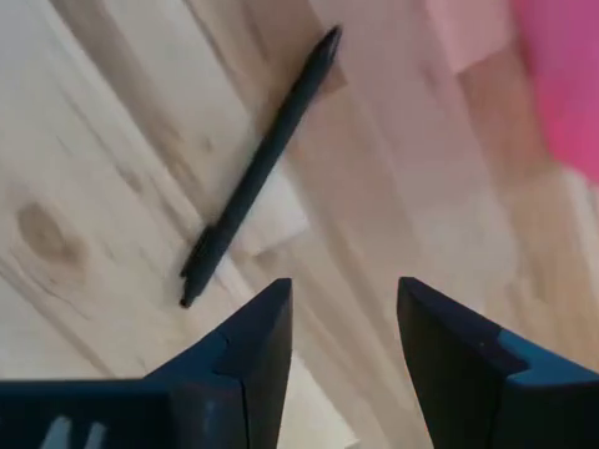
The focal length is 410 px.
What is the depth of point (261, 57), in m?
0.170
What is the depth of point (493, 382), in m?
0.062
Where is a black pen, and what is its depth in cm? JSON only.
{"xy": [258, 165], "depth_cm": 18.1}
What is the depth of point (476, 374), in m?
0.067
